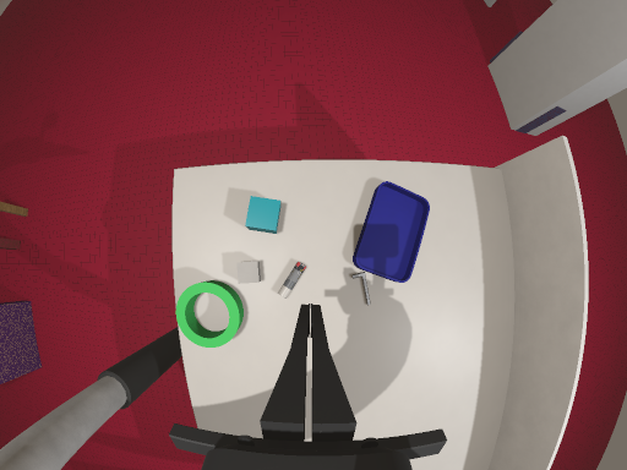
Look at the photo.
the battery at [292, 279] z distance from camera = 44.7 cm
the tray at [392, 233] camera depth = 49.2 cm
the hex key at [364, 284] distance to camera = 47.2 cm
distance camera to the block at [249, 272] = 42.4 cm
